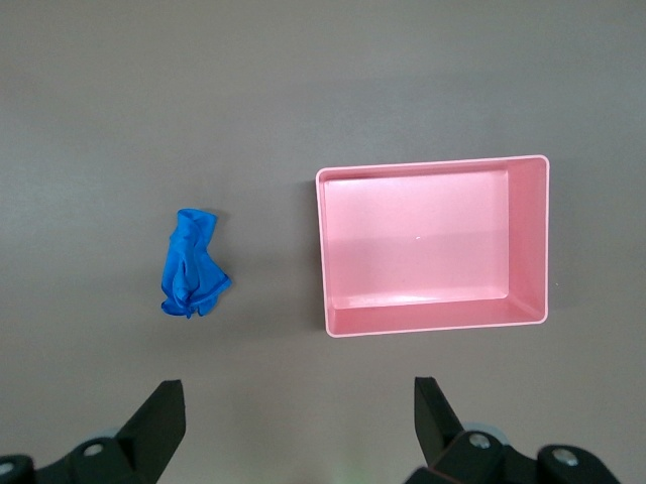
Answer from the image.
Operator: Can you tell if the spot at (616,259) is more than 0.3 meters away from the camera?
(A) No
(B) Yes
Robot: B
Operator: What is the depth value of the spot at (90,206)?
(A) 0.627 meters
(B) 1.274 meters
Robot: A
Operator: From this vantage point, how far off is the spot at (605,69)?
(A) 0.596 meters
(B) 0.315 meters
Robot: A
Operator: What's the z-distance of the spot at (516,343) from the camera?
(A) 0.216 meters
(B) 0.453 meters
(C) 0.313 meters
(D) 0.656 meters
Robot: D
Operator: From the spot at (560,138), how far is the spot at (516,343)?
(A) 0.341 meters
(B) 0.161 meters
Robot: A
